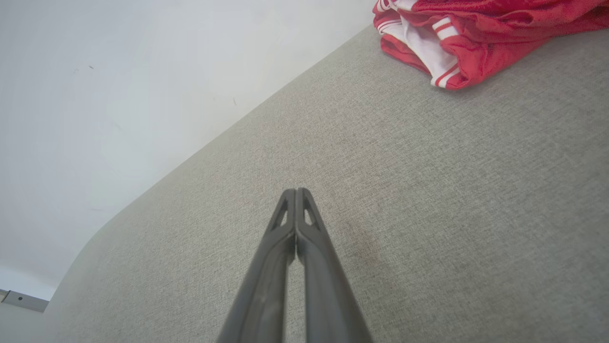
The distance from the camera to the point at (55, 302) is 16.2 in.
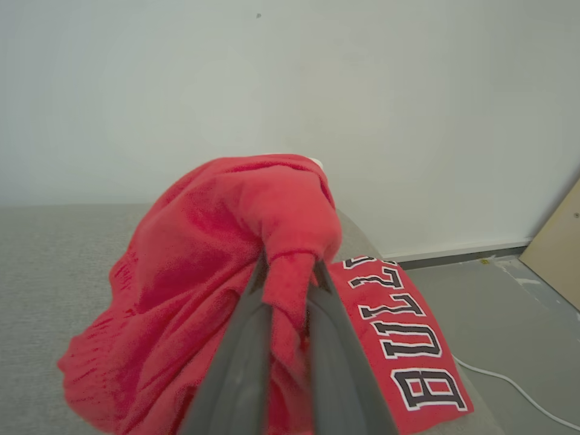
The distance from the camera to the point at (400, 372) is 7.6 in.
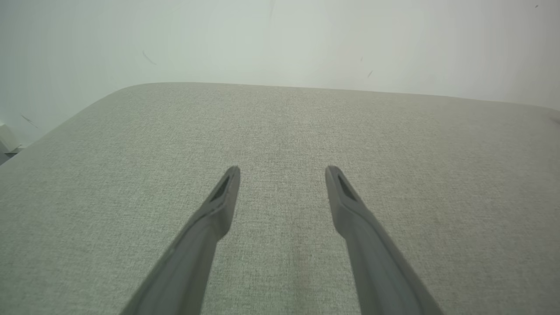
The distance from the camera to the point at (440, 204) is 7.9 in.
